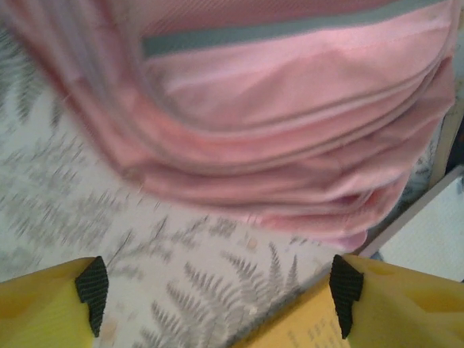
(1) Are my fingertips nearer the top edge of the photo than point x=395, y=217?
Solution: no
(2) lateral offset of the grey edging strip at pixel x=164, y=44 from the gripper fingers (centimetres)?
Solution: 2.5 left
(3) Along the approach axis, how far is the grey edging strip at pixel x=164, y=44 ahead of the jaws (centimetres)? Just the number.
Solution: 8.5
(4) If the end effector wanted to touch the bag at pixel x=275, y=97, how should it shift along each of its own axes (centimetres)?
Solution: 3.2 right, 2.7 up, 10.1 forward
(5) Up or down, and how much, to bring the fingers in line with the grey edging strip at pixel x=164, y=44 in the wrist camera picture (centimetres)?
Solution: 5.7 up
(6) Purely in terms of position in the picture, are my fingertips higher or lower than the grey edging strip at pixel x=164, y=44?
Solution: lower
